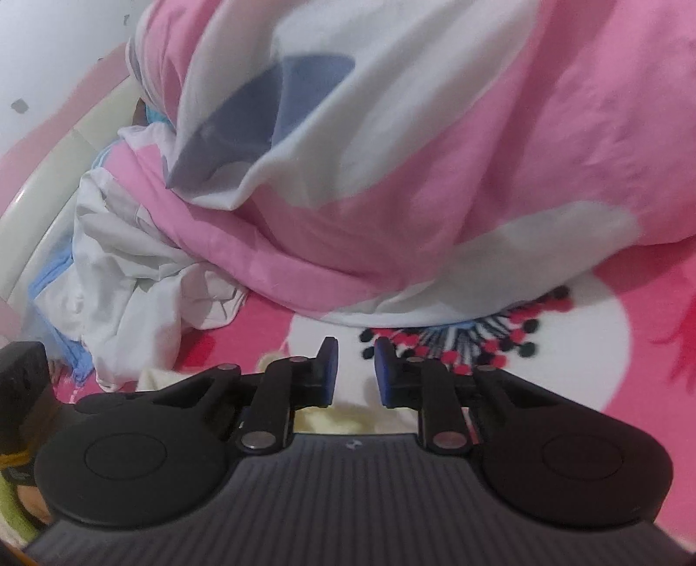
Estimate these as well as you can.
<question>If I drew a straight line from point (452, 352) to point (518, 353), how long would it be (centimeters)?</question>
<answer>Roughly 3.8 centimeters.</answer>
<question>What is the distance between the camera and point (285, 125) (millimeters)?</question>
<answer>146 millimeters from the camera.</answer>
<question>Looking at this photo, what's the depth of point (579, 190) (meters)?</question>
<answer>0.120 meters from the camera.</answer>
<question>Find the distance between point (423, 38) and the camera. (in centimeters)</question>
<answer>Somewhere near 9.8 centimeters.</answer>
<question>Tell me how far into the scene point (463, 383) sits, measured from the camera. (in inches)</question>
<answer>Somewhere near 3.3 inches.</answer>
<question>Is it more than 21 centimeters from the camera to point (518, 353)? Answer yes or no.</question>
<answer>No</answer>
